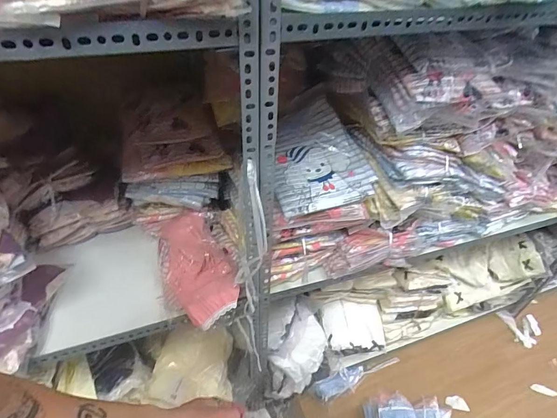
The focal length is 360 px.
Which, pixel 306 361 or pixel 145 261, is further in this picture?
pixel 306 361

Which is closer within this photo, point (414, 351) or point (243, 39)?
point (243, 39)

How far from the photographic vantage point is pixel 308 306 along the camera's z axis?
4.209ft

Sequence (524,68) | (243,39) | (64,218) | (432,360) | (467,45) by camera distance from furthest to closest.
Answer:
1. (432,360)
2. (64,218)
3. (524,68)
4. (467,45)
5. (243,39)

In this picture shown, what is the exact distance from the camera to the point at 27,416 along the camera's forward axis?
34.8cm

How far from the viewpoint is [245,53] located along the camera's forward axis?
0.499 m

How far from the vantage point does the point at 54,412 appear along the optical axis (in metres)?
0.358

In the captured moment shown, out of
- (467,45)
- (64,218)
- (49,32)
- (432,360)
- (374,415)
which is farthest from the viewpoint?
(432,360)

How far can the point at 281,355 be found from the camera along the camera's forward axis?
1.128 m

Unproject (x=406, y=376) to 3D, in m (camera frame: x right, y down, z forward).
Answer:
(0.545, 0.711, 1.540)

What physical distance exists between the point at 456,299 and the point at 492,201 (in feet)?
1.834

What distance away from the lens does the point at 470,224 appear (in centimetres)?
110.0

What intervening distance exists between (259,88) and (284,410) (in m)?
1.231

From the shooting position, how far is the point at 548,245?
1639 millimetres

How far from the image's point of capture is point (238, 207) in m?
0.985

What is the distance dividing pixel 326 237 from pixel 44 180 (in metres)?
0.746

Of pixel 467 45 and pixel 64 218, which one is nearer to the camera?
pixel 467 45

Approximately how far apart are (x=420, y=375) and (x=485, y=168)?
0.980 m

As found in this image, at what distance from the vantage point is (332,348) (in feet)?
4.175

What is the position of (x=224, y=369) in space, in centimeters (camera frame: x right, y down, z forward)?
(-17.5, 52.3, 117.8)

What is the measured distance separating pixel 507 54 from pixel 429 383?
129.3 cm

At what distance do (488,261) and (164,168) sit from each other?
1.418m

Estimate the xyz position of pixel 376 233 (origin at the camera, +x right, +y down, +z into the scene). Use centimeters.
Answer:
(26.1, 6.4, 96.2)
